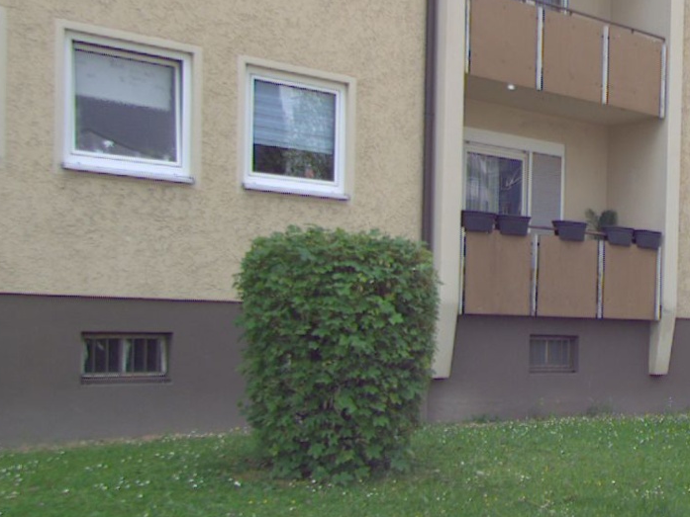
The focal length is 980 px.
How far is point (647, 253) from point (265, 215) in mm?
5459

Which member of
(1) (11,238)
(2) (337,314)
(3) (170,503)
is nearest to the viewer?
(3) (170,503)

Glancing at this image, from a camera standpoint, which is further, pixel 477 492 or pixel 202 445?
pixel 202 445

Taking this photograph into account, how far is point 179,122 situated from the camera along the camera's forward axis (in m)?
10.4

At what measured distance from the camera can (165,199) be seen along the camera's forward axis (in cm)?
1024

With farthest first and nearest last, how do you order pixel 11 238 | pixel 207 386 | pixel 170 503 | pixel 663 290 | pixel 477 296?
pixel 663 290
pixel 477 296
pixel 207 386
pixel 11 238
pixel 170 503

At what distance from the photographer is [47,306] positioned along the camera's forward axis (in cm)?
969

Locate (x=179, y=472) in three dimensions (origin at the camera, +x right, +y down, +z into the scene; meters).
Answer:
(-1.15, 1.48, 7.27)

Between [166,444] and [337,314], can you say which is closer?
[337,314]

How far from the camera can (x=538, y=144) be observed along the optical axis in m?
13.7

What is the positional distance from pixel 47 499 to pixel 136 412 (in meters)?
3.49

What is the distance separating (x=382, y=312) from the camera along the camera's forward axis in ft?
24.0

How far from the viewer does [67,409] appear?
971 centimetres

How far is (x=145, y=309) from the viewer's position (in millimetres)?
10073

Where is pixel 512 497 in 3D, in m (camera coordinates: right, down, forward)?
(1.19, 1.64, 6.85)

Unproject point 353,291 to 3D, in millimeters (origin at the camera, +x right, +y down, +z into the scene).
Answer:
(85, 232, 7281)

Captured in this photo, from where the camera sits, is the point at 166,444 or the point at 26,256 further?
the point at 26,256

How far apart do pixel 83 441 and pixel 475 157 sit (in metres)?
6.68

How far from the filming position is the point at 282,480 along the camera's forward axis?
277 inches

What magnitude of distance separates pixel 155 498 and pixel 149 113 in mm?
6253

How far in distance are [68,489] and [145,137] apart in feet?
14.4

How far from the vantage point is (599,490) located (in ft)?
23.4

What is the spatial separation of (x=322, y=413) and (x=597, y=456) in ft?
9.28
